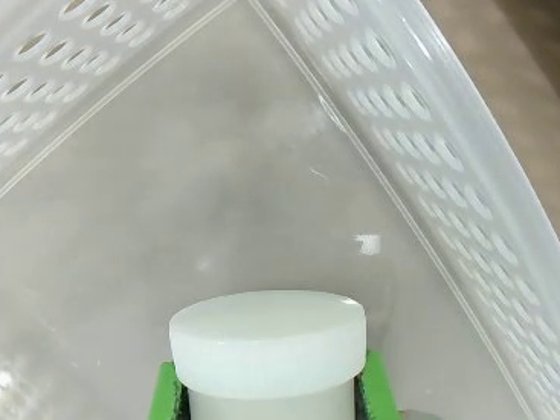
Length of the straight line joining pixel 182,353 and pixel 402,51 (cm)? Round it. 9 cm
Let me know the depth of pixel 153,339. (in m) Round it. 0.17 m
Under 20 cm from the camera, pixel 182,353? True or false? True
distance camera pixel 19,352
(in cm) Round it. 17 cm
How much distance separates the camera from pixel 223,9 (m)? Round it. 0.15 m
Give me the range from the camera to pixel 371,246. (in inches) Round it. 7 in
